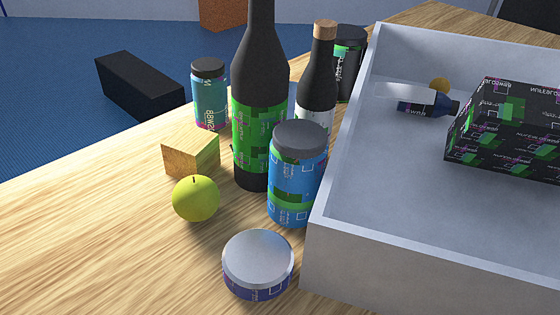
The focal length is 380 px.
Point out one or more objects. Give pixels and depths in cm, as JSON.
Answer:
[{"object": "block", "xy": [190, 152], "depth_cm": 53.8}, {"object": "can", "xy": [257, 264], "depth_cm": 43.1}, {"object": "ball", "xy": [440, 84], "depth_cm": 78.2}, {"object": "jar", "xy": [210, 93], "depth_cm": 62.5}]

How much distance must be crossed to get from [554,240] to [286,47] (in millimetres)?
2157

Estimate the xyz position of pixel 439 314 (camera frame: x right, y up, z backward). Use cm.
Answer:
(16.7, -16.5, -39.8)

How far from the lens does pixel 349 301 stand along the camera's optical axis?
0.434 m

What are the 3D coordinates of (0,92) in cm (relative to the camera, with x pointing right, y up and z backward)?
(-139.5, 32.7, -189.1)

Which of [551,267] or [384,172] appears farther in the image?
[384,172]

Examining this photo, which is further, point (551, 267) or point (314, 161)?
point (551, 267)

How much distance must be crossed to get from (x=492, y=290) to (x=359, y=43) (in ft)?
1.589

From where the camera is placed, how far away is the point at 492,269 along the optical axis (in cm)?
34.1

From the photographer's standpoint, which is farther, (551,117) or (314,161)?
(551,117)

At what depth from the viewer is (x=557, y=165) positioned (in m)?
0.554

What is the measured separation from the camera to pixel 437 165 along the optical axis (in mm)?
634

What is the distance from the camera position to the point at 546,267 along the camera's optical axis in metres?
0.487

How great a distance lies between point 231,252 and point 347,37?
0.456 meters

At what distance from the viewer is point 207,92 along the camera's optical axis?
62.3cm

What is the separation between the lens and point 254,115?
480mm

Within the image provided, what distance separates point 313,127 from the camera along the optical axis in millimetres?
465

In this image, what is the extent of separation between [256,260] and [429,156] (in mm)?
377
